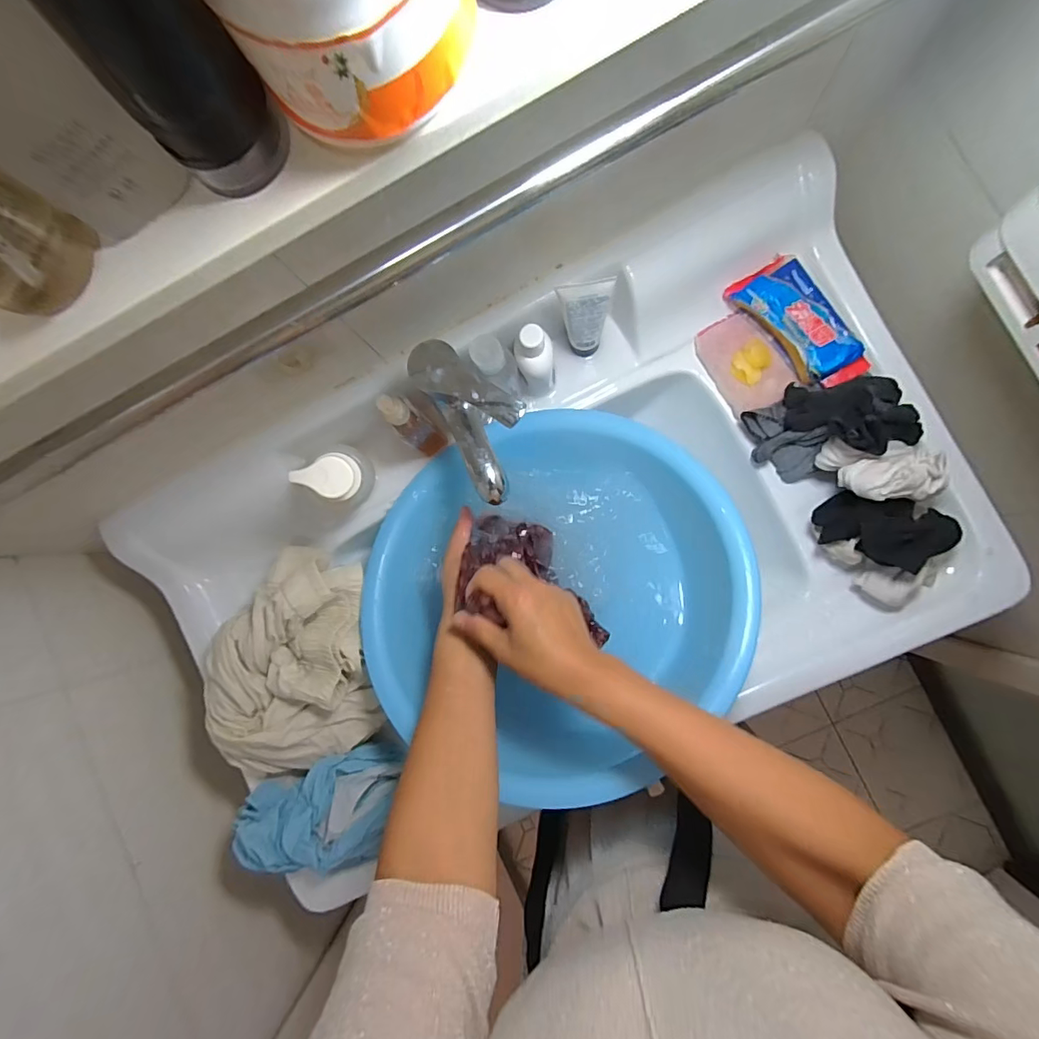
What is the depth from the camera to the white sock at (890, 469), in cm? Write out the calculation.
Opposite edges: (815, 466), (948, 471)
Actual size across the view ≈ 12.1 cm
Size in pixels = √((948 - 815)² + (471 - 466)²) = 133 px
Focal length ≈ 490 px
Distance from the camera = focal length × actual size / size in pixels = 490 × 12.1 / 133 = 44.6 cm
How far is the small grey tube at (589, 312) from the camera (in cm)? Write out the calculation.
Opposite edges: (586, 281), (586, 357)
Actual size across the view ≈ 7.4 cm
Size in pixels = 357 - 281 = 76 px
Distance from the camera = focal length × actual size / size in pixels = 490 × 7.4 / 76 = 47.7 cm
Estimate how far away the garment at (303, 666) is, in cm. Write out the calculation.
Opposite edges: (292, 546), (292, 773)
Actual size across the view ≈ 23.8 cm
Size in pixels = 773 - 546 = 227 px
Distance from the camera = focal length × actual size / size in pixels = 490 × 23.8 / 227 = 51.4 cm
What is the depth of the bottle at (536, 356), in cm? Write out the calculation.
Opposite edges: (528, 323), (542, 397)
Actual size across the view ≈ 7.5 cm
Size in pixels = √((542 - 528)² + (397 - 323)²) = 75 px
Distance from the camera = focal length × actual size / size in pixels = 490 × 7.5 / 75 = 49.0 cm
